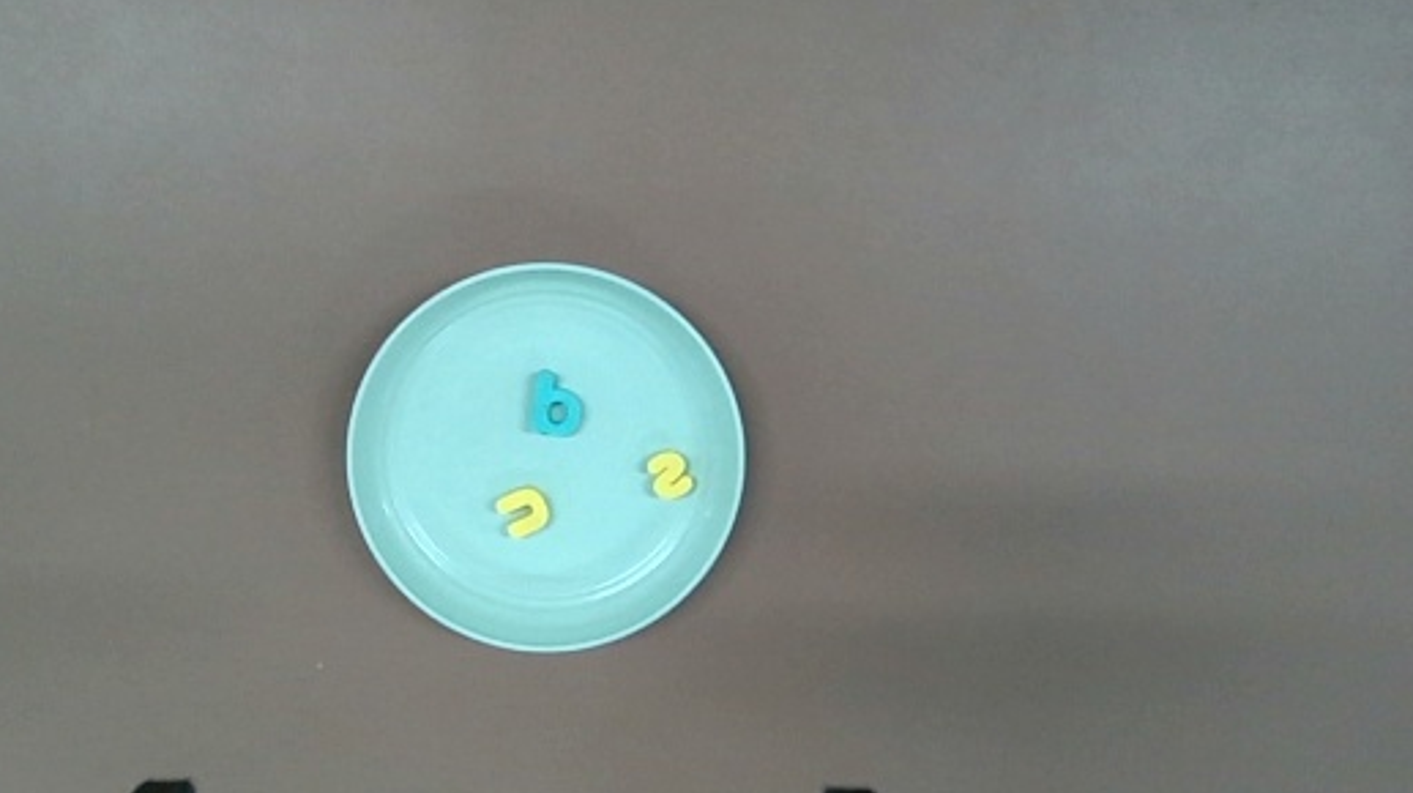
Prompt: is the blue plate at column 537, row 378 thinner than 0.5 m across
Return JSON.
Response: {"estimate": true}

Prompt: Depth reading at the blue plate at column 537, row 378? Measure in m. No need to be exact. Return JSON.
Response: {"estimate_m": 0.54}

